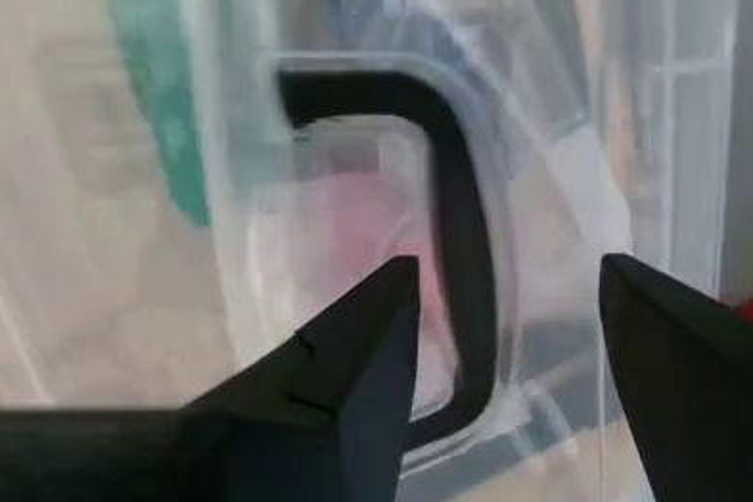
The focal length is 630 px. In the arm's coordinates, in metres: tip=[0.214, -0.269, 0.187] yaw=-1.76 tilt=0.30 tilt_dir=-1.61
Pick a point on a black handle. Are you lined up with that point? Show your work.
Black handle: at (349, 92)
Where the gripper would land: (350, 98)
Gap right in the image ≈ 0.000 m
Gap up in the image ≈ 0.002 m
Image right, in the arm's axes = (cos(yaw), sin(yaw)) = (cos(-1.76), sin(-1.76)) = (-0.188, -0.982)
Image up, in the arm's axes = (-sin(yaw), cos(yaw)) = (0.982, -0.188)
Move = gap right · image right + gap up · image up = 0.000 · (-0.188, -0.982) + 0.002 · (0.982, -0.188) = (0.002, 0.000) m
New position = tip + move = (0.214, -0.269) + (0.002, 0.000) = (0.216, -0.269) m
Distance to move = √(0.002² + 0.000²) = 0.002 m
Lined up (within 0.02 m)? 0.002 < 0.02, so yes
